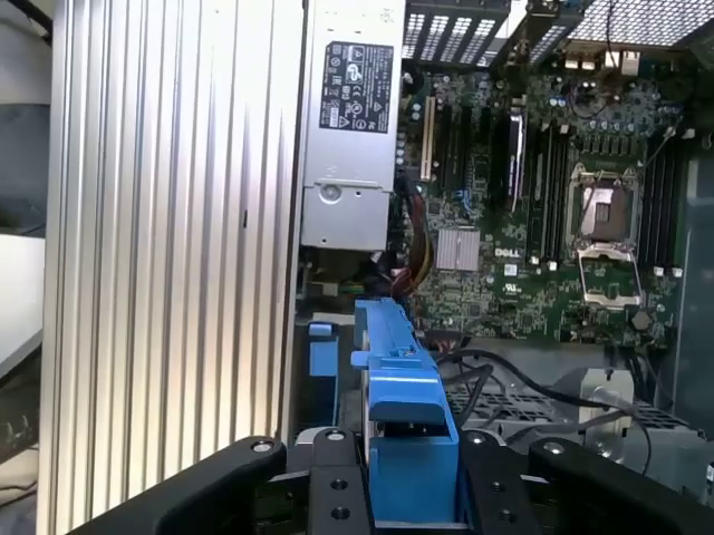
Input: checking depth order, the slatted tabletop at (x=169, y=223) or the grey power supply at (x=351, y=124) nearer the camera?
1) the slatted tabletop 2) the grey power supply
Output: 2
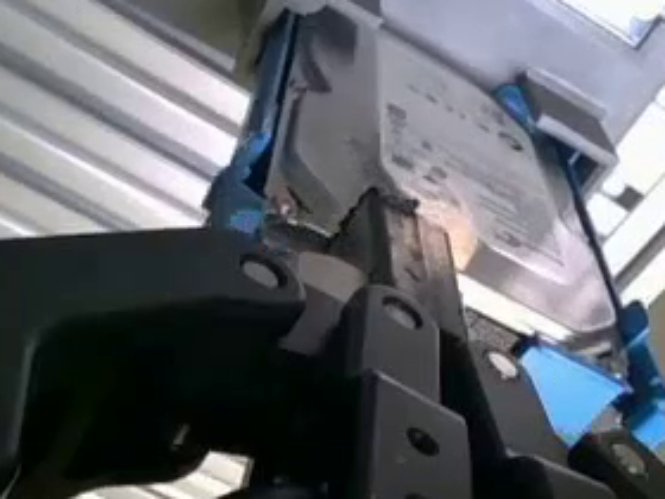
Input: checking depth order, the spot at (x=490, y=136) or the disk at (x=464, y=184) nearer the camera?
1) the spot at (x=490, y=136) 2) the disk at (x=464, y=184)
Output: 2
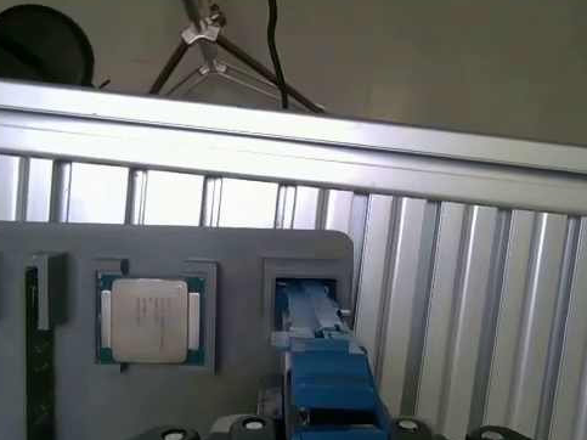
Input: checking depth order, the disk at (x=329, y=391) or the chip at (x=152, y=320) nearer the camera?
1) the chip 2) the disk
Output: 2
